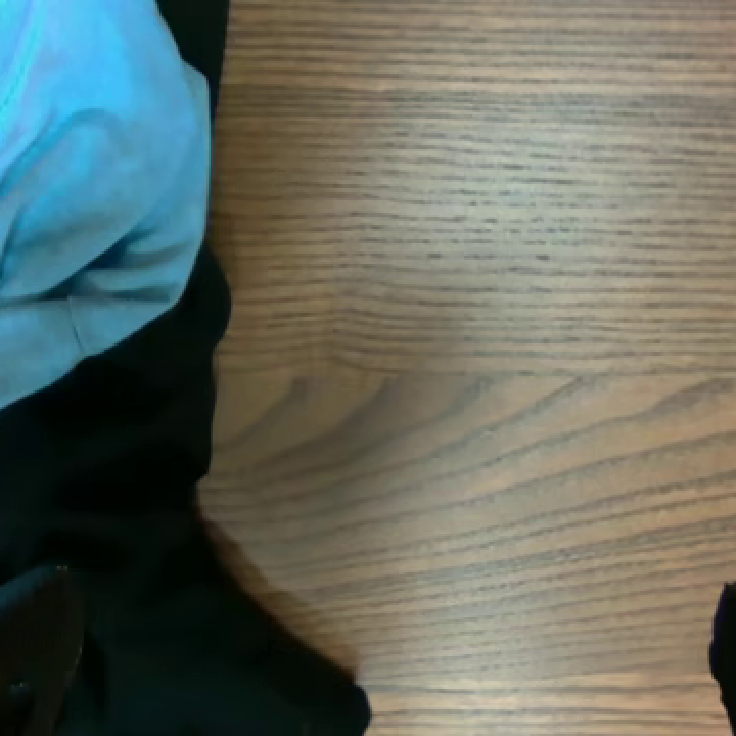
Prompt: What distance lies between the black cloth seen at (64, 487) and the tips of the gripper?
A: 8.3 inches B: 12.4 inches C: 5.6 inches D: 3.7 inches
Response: C

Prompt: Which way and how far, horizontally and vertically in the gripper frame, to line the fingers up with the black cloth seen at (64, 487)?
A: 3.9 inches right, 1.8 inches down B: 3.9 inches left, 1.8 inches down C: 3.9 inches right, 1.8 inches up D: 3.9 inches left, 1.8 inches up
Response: B

